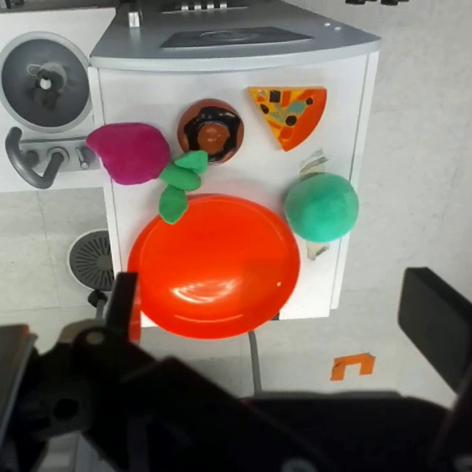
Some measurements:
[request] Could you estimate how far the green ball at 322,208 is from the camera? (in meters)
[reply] Close to 0.444 m.
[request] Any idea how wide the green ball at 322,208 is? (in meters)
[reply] It measures about 0.068 m.
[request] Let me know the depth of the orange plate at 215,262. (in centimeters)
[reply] I'd estimate 53.0 cm.
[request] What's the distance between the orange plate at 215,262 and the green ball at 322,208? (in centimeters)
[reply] Somewhere around 13.9 cm.
